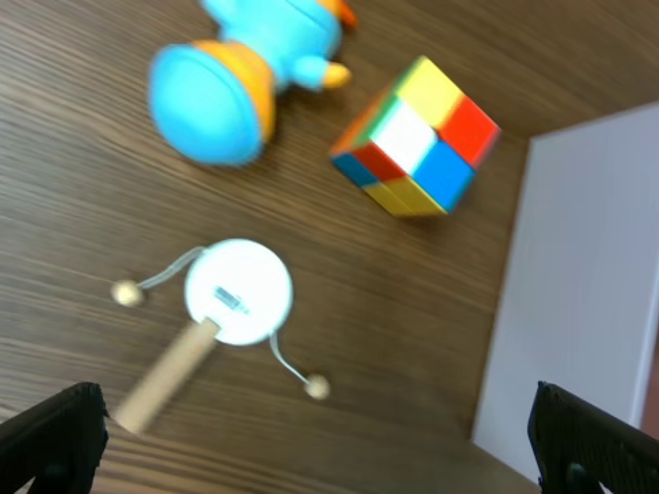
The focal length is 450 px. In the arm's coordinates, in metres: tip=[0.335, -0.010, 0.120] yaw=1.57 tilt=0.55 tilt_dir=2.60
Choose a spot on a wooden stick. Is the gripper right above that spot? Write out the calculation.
Wooden stick: pixel (179, 361)
Going straight down, the gripper lands at: (237, 320)
Error right in the picture ≈ -0.026 m
Error up in the picture ≈ -0.017 m
Picture right, in the arm's axes = (cos(yaw), sin(yaw)) = (cos(1.57), sin(1.57)) = (0.001, 1.000)
Picture up, in the arm's axes = (-sin(yaw), cos(yaw)) = (-1.000, 0.001)
Move = error right × picture right + error up × picture up = -0.026 × (0.001, 1.000) + (-0.017) × (-1.000, 0.001) = (0.017, -0.026) m
New position = tip + move = (0.335, -0.010) + (0.017, -0.026) = (0.352, -0.036) m
Length of the move = √(0.017² + (-0.026)²) = 0.031 m
Lined up (within 0.02 m)? 0.031 ≥ 0.02, so no
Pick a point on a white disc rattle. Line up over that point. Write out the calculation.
White disc rattle: pixel (238, 286)
Going straight down, the gripper lands at: (237, 320)
Error right in the picture ≈ 0.001 m
Error up in the picture ≈ 0.016 m
Picture right, in the arm's axes = (cos(yaw), sin(yaw)) = (cos(1.57), sin(1.57)) = (0.001, 1.000)
Picture up, in the arm's axes = (-sin(yaw), cos(yaw)) = (-1.000, 0.001)
Move = error right × picture right + error up × picture up = 0.001 × (0.001, 1.000) + 0.016 × (-1.000, 0.001) = (-0.016, 0.001) m
New position = tip + move = (0.335, -0.010) + (-0.016, 0.001) = (0.319, -0.009) m
Length of the move = √((-0.016)² + 0.001²) = 0.016 m
Already lined up (within 0.02 m)? 0.016 < 0.02, so yes
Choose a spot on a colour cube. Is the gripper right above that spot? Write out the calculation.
Colour cube: pixel (411, 148)
Going straight down, the gripper lands at: (237, 320)
Error right in the picture ≈ 0.069 m
Error up in the picture ≈ 0.079 m
Picture right, in the arm's axes = (cos(yaw), sin(yaw)) = (cos(1.57), sin(1.57)) = (0.001, 1.000)
Picture up, in the arm's axes = (-sin(yaw), cos(yaw)) = (-1.000, 0.001)
Move = error right × picture right + error up × picture up = 0.069 × (0.001, 1.000) + 0.079 × (-1.000, 0.001) = (-0.079, 0.069) m
New position = tip + move = (0.335, -0.010) + (-0.079, 0.069) = (0.256, 0.059) m
Length of the move = √((-0.079)² + 0.069²) = 0.105 m
Lined up (within 0.02 m)? 0.105 ≥ 0.02, so no
